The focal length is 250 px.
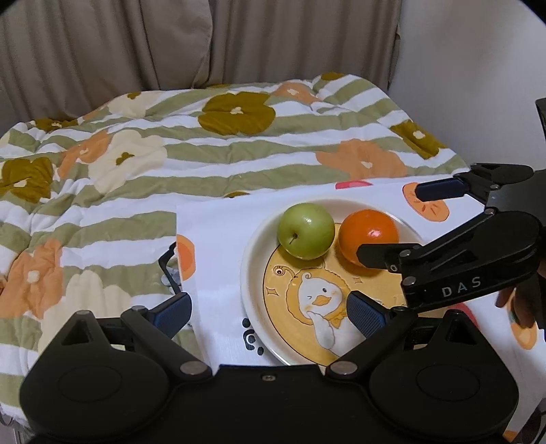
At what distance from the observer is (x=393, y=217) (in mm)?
264

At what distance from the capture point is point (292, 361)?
16.8cm

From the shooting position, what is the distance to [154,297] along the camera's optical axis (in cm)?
43.2

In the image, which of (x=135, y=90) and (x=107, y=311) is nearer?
(x=107, y=311)

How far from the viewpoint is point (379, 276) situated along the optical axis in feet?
0.809

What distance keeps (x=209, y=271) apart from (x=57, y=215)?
60.5 cm

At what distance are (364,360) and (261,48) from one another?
1320 millimetres

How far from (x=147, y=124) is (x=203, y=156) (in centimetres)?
30.7

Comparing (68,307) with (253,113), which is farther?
(253,113)

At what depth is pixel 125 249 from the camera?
48.9 cm

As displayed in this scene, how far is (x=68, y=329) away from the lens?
0.228 feet

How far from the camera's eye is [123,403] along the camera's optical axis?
42 mm

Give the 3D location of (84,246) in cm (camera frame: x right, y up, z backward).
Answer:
(-43.9, -2.3, -49.2)

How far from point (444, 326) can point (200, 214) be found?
28.3 centimetres

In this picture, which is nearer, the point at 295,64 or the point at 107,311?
the point at 107,311

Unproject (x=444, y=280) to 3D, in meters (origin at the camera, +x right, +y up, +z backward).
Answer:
(0.079, -0.019, -0.093)

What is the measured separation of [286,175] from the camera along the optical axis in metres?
0.635

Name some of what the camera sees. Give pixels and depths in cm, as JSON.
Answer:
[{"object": "white fruit-printed cloth", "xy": [218, 232], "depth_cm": 28.1}, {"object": "flowered quilt", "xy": [137, 154], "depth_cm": 66.8}]
